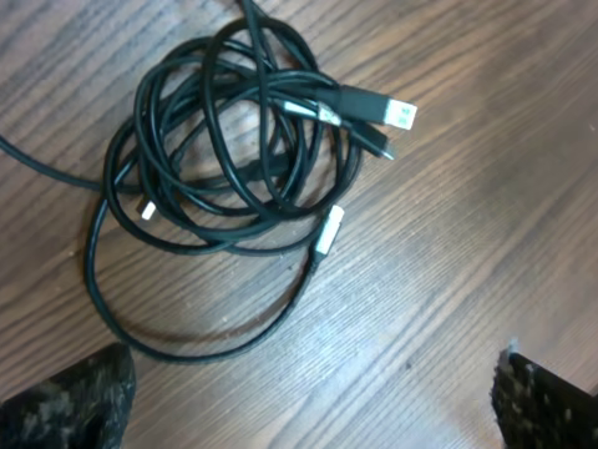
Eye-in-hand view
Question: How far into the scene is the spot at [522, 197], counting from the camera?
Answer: The depth is 27.7 centimeters.

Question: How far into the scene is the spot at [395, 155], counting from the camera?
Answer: The depth is 24.4 centimeters.

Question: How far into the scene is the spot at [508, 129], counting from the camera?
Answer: The depth is 26.2 centimeters.

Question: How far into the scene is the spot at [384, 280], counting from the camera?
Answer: The depth is 26.3 centimeters.

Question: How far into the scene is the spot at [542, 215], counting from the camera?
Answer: The depth is 28.6 centimeters.

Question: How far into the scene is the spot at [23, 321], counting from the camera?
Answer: The depth is 21.1 centimeters.

